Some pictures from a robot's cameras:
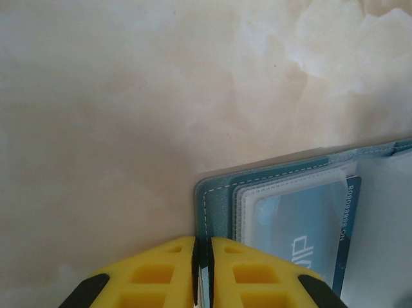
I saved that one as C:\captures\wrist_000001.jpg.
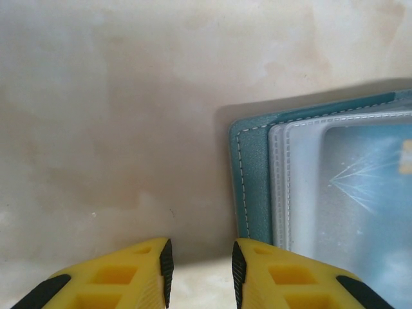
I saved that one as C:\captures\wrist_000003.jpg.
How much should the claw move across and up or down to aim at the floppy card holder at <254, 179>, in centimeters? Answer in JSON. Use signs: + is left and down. {"left_cm": -1.7, "down_cm": -2.7}
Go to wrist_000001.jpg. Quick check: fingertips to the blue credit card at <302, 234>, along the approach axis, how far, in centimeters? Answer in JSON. {"value_cm": 1.1}
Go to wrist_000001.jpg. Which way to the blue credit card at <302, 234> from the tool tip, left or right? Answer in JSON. {"value": "right"}
